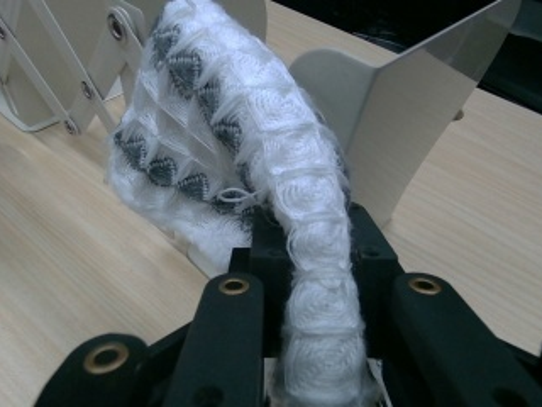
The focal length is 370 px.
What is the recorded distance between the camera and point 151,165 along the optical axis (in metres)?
0.127

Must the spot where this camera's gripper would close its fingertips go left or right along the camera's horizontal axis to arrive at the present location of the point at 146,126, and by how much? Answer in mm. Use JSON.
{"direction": "left", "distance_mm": 50}

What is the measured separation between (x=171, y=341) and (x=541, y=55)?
1396 millimetres

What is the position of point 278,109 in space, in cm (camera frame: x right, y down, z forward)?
(0.2, -2.1, 8.2)

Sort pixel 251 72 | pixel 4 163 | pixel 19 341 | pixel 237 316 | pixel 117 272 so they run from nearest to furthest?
pixel 237 316 < pixel 251 72 < pixel 19 341 < pixel 117 272 < pixel 4 163

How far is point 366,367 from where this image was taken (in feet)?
0.236

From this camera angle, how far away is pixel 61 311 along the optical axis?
210mm

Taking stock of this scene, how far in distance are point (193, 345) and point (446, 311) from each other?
1.70 inches

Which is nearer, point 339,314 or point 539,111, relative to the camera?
point 339,314

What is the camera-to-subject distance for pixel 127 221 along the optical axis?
25.6 cm

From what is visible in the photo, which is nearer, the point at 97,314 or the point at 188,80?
the point at 188,80

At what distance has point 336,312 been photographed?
0.233 feet

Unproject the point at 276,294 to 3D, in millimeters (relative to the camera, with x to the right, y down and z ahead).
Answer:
(1, 19, 77)

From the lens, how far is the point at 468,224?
294 mm

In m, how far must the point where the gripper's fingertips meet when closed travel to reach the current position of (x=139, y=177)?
0.066

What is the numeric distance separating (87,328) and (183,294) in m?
0.055

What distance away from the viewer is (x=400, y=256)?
0.264m

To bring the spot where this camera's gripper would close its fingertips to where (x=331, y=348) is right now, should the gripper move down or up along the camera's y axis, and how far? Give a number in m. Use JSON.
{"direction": "down", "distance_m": 0.021}

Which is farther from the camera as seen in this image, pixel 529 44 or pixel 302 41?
pixel 529 44

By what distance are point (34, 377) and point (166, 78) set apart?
0.176 m

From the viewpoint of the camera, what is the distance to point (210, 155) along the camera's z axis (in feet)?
0.344

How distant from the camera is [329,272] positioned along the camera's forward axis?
0.243ft

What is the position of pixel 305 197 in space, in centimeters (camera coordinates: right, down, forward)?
(0.7, -0.1, 7.8)

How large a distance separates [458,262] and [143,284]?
0.720ft

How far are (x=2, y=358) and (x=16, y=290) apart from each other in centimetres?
3.9

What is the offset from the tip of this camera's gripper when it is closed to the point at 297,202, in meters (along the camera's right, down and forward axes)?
(-0.004, -0.007, -0.034)

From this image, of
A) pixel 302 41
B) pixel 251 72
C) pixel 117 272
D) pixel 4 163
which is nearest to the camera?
pixel 251 72
